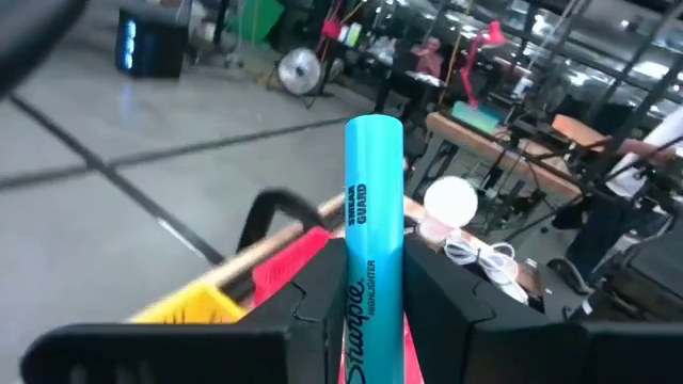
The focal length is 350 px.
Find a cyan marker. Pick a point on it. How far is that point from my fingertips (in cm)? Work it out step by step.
Where the fingertips would meet: at (375, 255), depth ≈ 11.0 cm
Cyan marker: at (375, 182), depth ≈ 9.7 cm
Ahead = object depth − fingertip depth = 9.7 − 11.0 = -1.3 cm
Right of the fingertips ≈ -0.1 cm
Down from the fingertips ≈ -2.3 cm
Total distance = √(ahead² + right² + down²) = √((-1.3)² + (-0.1)² + (-2.3)²) = 2.6 cm
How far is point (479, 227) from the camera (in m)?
2.551
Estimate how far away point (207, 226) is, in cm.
167.0
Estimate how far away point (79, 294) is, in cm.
114.4
